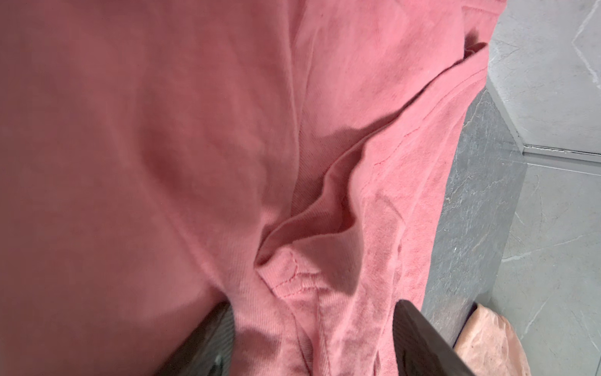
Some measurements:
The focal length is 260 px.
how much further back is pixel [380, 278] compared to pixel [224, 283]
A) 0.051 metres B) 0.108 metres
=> A
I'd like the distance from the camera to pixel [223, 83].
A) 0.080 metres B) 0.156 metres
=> A
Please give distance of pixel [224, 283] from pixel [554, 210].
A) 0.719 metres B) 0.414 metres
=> A
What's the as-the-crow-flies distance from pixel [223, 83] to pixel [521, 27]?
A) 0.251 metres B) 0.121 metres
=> A
